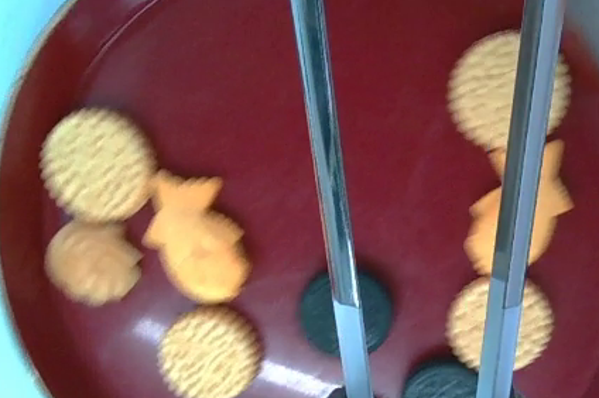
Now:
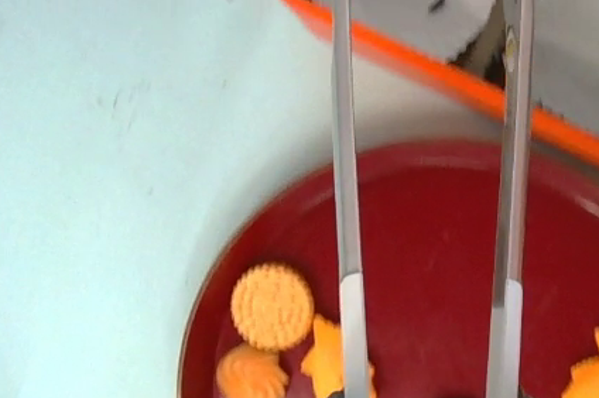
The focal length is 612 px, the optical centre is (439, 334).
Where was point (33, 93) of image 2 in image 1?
out of view
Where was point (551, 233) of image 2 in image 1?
[434, 32]
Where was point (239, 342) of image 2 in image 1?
[69, 217]
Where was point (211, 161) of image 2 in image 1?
out of view
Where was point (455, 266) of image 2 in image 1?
hidden
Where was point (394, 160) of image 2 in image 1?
out of view
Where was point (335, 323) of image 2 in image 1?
[183, 180]
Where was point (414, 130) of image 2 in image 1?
out of view
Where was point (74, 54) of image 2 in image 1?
out of view
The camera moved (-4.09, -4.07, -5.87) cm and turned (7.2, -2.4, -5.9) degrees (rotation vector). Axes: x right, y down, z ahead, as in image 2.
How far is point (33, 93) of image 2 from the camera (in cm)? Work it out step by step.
In image 1: out of view, so can't triangulate
Estimated depth: about 35.4 cm
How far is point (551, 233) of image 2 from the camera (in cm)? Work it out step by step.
In image 1: (434, 32)
Lens distortion: small
With the camera's turn undone = (434, 32) rotated by (-7.2, 2.4, 5.9) degrees = (485, 124)
Shift in y = 124 - 233 = -109 px
Pixels from centre = 124 - 334 = -210 px
Depth = (focal length * move down - pixels from centre * move ahead) / shift = (612 * (-4.07) - (-210) * (-5.87)) / (-109) = (-2490.84 - 1232.7) / (-109) = -3723.54 / (-109) = 34.2 cm
